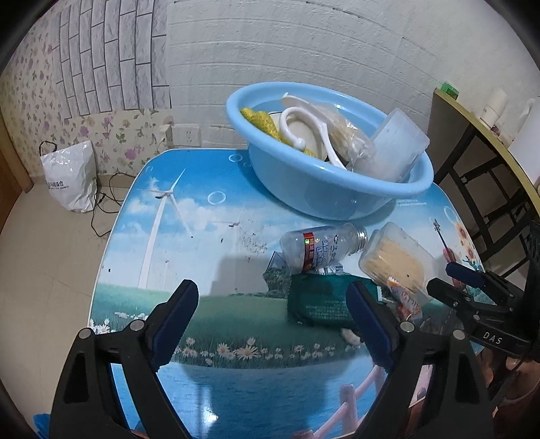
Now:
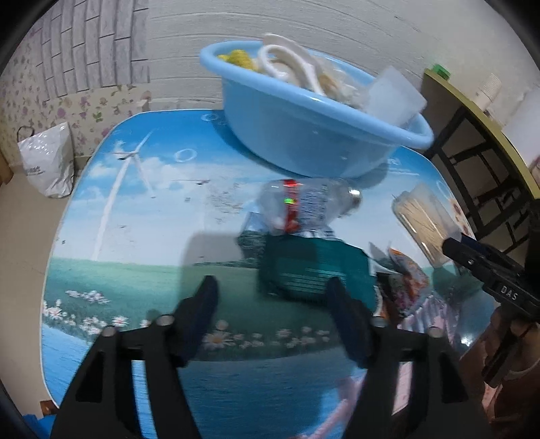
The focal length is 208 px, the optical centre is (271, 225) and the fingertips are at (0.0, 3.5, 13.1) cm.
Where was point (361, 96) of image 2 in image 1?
[369, 148]
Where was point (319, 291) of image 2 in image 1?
[335, 317]
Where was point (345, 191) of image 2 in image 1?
[352, 236]
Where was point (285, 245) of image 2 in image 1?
[307, 283]
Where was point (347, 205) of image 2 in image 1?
[354, 246]
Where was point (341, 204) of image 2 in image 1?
[349, 247]
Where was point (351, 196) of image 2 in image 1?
[358, 239]
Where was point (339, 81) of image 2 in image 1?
[349, 137]
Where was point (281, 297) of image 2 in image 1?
[305, 324]
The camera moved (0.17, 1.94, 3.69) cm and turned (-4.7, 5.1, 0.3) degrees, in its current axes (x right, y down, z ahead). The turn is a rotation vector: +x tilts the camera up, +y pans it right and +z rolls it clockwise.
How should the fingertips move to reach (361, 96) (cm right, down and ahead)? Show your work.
Match in image 1: (369, 148)
Lens distortion: too large to triangulate
Depth ≈ 13.6 cm
Right of the camera ≈ 7.5 cm
Down from the camera ≈ -10.8 cm
From the fingertips = (right, down, depth) − fingertips = (7.5, -10.8, 13.6) − (0.0, 3.5, 13.1) = (7.5, -14.3, 0.5) cm
Between the fingers? no
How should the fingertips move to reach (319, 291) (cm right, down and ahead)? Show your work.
Match in image 1: (335, 317)
Lens distortion: too large to triangulate
Depth ≈ 12.6 cm
Right of the camera ≈ 3.1 cm
Down from the camera ≈ 4.2 cm
From the fingertips = (right, down, depth) − fingertips = (3.1, 4.2, 12.6) − (0.0, 3.5, 13.1) = (3.1, 0.7, -0.5) cm
Between the fingers? maybe
